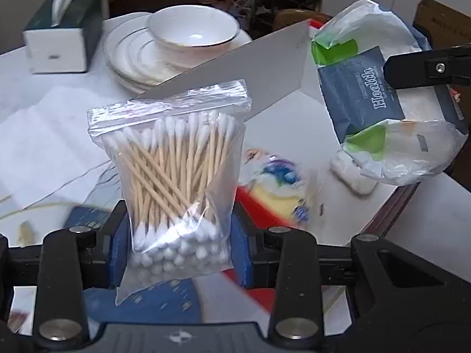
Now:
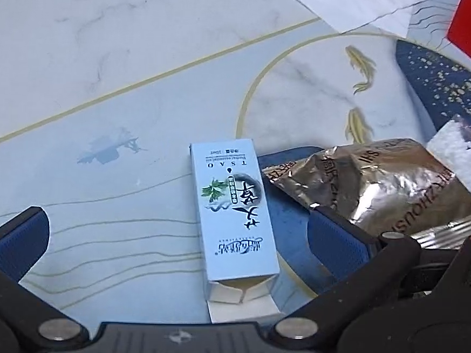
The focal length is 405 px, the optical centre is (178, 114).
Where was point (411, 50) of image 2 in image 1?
[83, 216]
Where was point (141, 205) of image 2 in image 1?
out of view
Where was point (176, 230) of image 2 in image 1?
out of view
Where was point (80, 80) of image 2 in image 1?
out of view
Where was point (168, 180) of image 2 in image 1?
out of view
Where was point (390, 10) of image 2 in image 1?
[81, 173]
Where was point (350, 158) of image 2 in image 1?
out of view
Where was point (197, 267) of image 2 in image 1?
out of view
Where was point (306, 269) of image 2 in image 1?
out of view
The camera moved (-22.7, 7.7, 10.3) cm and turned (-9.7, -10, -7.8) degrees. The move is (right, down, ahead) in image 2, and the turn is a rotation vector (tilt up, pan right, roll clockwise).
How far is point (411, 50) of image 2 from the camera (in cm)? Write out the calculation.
Match in image 1: (83, 216)
Lens distortion: too large to triangulate
Estimated depth ≈ 29.5 cm
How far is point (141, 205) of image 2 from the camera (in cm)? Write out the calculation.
Match in image 1: out of view, so can't triangulate
Estimated depth ≈ 20.8 cm
